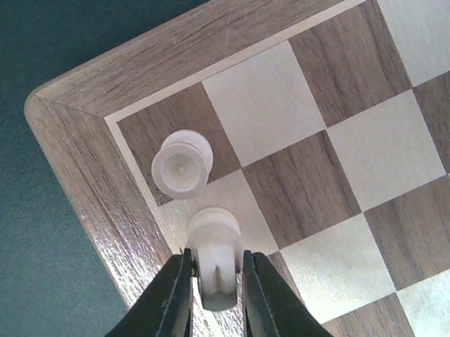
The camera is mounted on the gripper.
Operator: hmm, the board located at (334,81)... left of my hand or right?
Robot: right
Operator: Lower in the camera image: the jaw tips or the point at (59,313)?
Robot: the point at (59,313)
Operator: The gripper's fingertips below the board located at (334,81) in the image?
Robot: yes
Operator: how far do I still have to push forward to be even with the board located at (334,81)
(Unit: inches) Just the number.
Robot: 1.4
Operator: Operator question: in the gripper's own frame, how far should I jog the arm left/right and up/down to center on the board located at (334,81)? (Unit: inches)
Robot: right by 1.4 / up by 1.7
